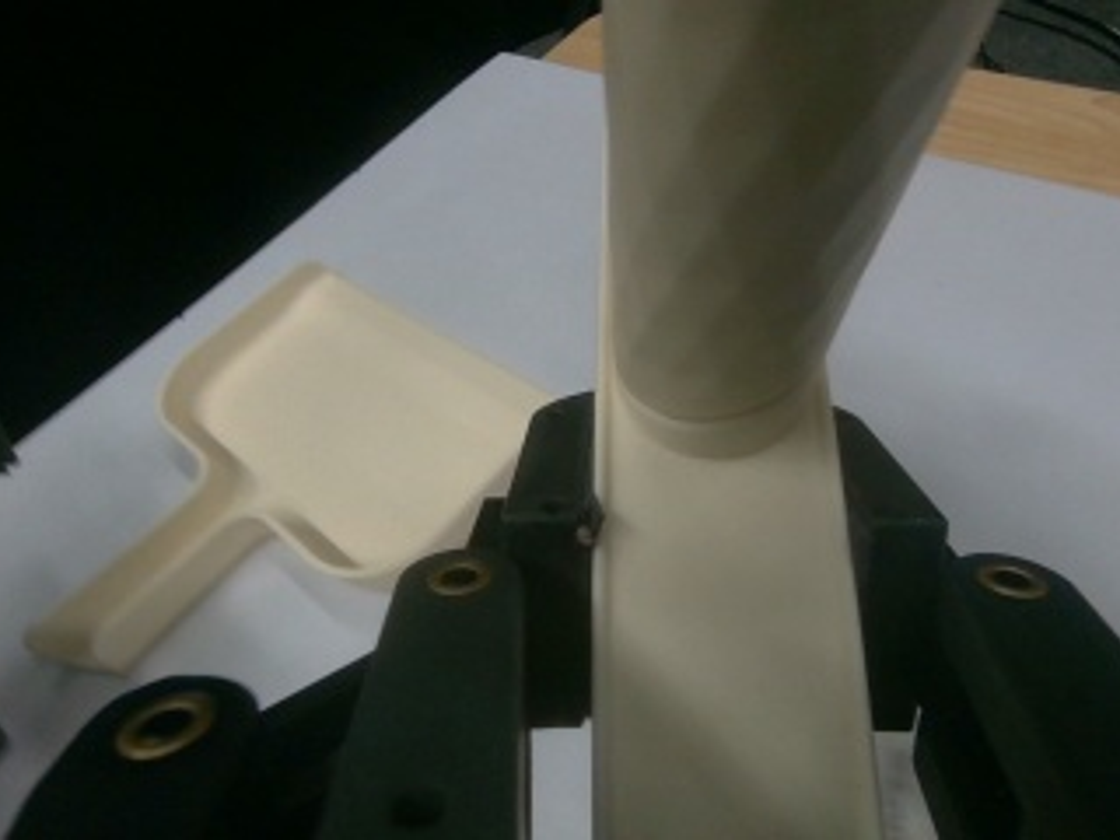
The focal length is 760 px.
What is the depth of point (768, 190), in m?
0.05
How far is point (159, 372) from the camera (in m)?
0.37
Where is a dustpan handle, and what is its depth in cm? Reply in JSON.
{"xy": [103, 628], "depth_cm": 26.0}
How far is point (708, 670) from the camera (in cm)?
7.4
